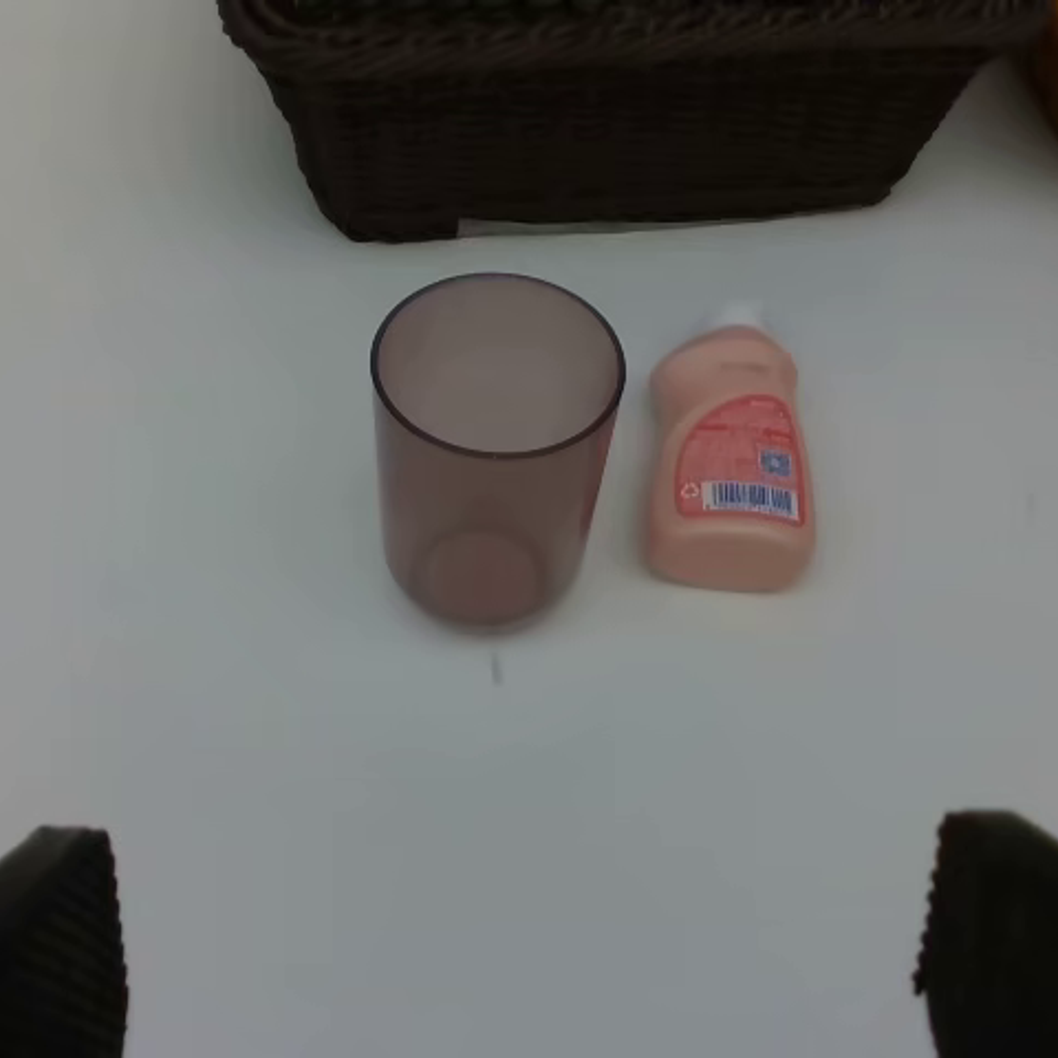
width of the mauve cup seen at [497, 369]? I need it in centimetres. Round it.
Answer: Approximately 6 cm.
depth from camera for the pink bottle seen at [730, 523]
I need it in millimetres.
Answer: Approximately 414 mm.
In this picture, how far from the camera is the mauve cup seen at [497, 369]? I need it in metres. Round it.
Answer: Approximately 0.38 m.
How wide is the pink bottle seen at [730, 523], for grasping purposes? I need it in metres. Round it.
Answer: Approximately 0.05 m.
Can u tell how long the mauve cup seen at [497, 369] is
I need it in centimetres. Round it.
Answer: Approximately 11 cm.
